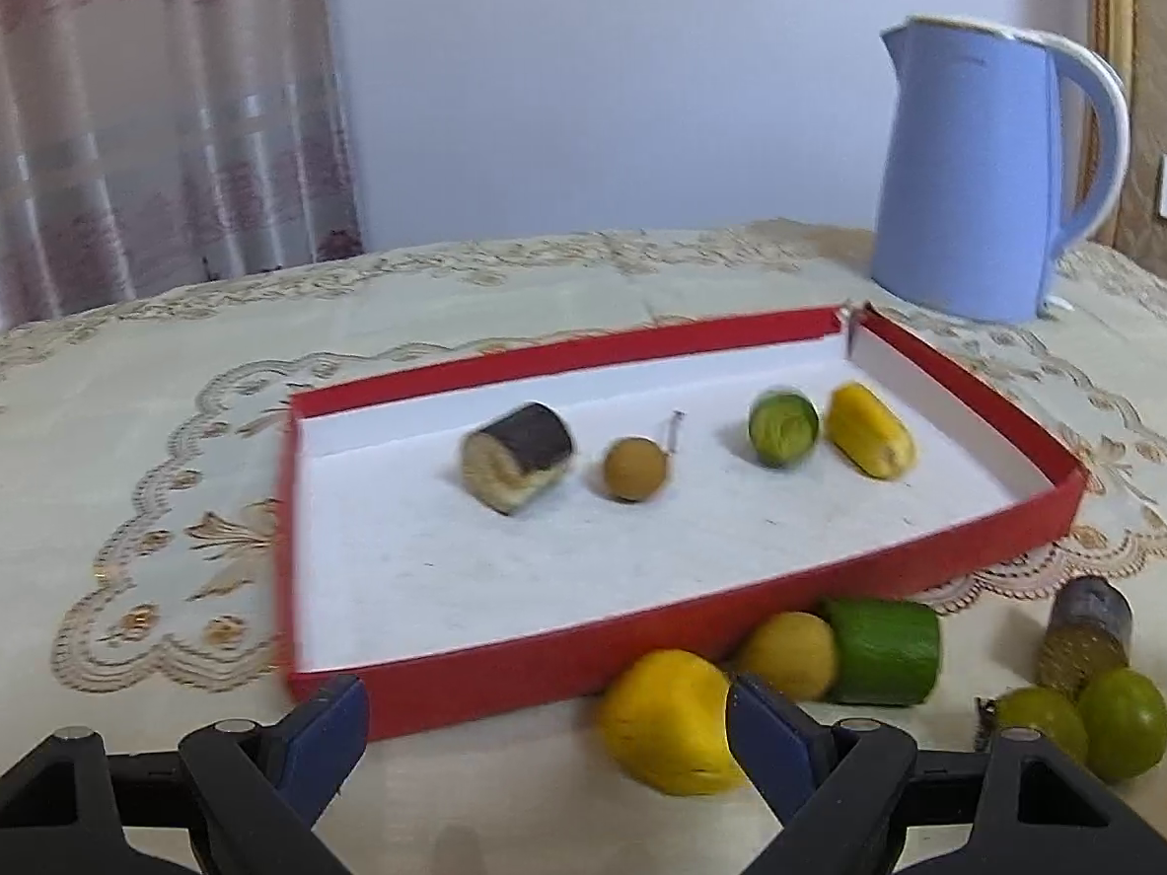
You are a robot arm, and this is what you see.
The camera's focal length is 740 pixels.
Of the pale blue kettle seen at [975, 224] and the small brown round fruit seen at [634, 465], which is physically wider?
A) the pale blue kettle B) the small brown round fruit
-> A)
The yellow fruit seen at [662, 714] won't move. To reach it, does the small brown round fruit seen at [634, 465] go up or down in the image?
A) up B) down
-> B)
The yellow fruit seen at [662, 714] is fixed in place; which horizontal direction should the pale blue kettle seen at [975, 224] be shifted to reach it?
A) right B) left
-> B)
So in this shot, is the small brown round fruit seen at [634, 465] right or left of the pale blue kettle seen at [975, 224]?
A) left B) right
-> A)
